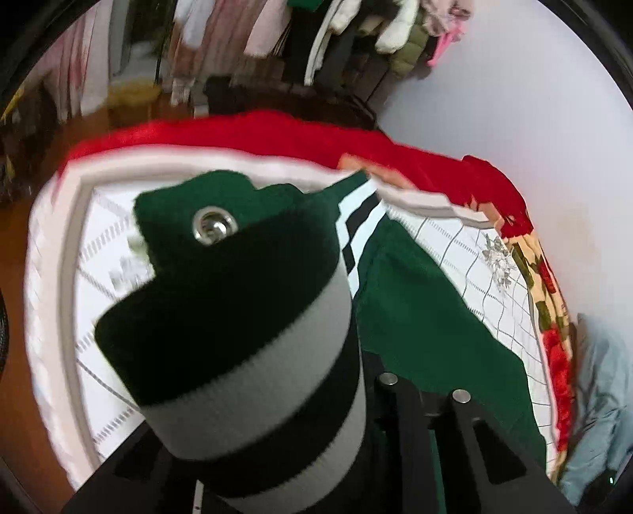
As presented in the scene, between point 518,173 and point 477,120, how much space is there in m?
0.38

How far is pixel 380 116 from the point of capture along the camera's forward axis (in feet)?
4.89

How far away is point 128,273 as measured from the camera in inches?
6.33

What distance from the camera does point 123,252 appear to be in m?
0.16

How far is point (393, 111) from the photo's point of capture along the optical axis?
1.39 m

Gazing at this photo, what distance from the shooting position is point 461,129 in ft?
3.46

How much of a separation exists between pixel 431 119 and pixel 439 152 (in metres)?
0.23

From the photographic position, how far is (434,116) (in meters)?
1.16

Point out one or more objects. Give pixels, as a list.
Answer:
- floral cover (550, 300)
- metal snap (213, 227)
- pale blue cloth (597, 395)
- white quilt (79, 276)
- jacket (427, 316)

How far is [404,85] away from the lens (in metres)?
1.24

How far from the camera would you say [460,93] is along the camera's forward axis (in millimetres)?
963

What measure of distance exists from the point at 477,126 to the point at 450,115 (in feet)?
0.62

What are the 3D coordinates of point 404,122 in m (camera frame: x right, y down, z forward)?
(0.571, -0.963, 1.355)

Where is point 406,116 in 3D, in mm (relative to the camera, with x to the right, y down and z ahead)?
(582, -998, 1321)
